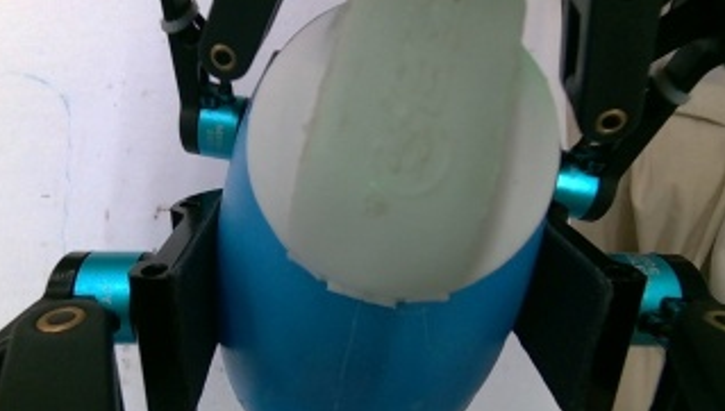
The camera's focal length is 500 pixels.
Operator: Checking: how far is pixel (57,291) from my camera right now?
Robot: 7.7 centimetres.
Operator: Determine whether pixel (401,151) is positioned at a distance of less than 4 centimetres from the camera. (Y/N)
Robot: N.
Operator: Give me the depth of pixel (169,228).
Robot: 28.1 centimetres.
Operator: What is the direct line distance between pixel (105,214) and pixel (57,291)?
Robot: 22.7 centimetres.
